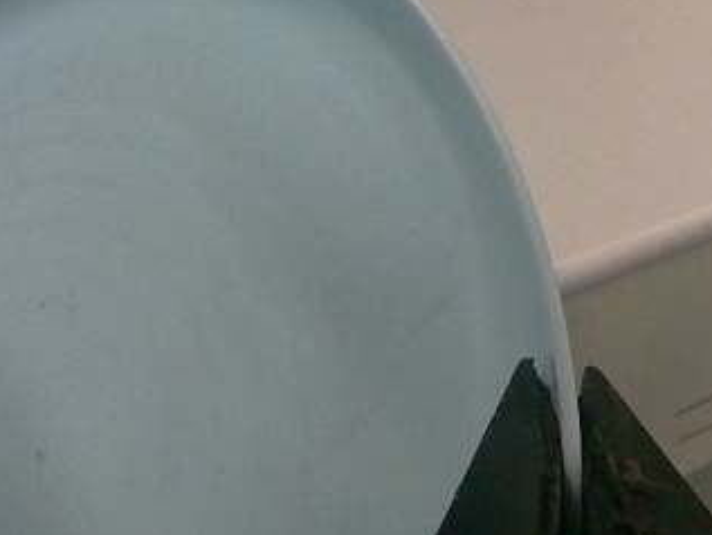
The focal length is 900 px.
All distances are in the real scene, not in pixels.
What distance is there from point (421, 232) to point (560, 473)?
0.041 m

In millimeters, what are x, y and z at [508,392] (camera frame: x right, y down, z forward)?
(15, 12, 89)

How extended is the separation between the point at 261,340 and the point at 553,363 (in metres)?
0.049

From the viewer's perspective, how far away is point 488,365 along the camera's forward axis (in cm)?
10.7

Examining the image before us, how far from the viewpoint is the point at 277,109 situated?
0.425 feet

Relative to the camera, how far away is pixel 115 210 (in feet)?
0.469

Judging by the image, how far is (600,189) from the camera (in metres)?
0.558

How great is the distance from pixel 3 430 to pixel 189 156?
50 mm

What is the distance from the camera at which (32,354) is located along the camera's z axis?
0.478ft

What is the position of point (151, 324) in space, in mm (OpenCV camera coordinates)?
(-29, 8, 137)

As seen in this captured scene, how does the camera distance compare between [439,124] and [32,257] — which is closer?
[439,124]

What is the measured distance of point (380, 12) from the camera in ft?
0.370

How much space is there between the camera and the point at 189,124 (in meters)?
0.138

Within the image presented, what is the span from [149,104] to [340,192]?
38 millimetres

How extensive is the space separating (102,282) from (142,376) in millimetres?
17

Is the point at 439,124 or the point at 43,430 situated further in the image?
the point at 43,430

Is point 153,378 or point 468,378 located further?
point 153,378

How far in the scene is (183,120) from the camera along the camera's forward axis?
13.8 cm

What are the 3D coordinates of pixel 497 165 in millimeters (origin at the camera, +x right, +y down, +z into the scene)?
(15, -11, 91)

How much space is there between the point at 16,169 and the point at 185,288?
0.038 metres

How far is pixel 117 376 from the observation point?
0.454 feet
